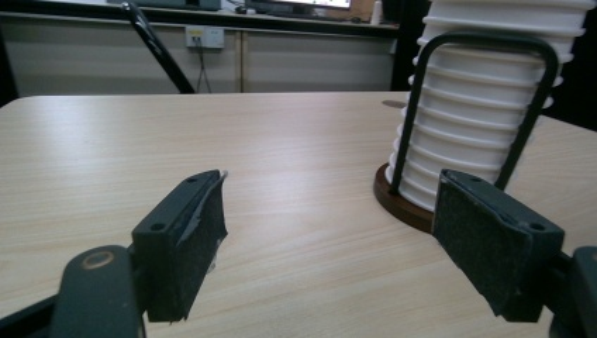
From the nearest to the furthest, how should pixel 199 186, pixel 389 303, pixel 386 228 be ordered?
pixel 199 186 < pixel 389 303 < pixel 386 228

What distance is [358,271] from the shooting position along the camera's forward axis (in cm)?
17.9

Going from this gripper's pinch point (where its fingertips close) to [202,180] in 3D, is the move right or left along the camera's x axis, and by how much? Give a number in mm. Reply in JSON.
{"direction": "left", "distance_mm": 37}

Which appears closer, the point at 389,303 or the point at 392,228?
the point at 389,303

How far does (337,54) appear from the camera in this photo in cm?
168.4

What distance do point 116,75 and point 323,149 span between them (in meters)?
1.398

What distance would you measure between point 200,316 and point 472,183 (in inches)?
5.19

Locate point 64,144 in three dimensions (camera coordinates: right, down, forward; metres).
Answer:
(-0.234, -0.025, 0.302)

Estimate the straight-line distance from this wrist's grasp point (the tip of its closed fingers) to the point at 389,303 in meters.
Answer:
0.087

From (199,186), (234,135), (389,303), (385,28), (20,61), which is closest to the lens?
(199,186)

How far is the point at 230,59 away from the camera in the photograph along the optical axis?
1.547 metres

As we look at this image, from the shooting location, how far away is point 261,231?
20.4 cm

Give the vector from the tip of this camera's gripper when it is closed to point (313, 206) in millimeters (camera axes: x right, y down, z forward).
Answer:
(1, 21, 121)

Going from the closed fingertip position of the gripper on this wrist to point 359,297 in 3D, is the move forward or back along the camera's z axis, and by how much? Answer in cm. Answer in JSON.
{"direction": "forward", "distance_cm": 4.8}

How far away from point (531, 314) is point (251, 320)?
0.378 ft

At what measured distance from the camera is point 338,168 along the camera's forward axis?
29.3 cm

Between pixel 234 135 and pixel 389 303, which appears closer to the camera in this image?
pixel 389 303

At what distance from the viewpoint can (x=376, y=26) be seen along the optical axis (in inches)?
63.93

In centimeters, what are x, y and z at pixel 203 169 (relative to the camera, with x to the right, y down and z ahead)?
(-8.6, 0.0, 27.5)

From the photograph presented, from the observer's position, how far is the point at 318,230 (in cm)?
21.0

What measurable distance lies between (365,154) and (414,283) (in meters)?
0.176

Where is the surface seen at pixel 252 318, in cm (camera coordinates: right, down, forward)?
(-2.2, 7.2, 14.7)

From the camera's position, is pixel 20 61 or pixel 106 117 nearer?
pixel 106 117

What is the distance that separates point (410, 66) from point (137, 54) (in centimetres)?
124.8

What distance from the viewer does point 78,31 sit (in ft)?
4.086

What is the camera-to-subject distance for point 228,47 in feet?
4.976
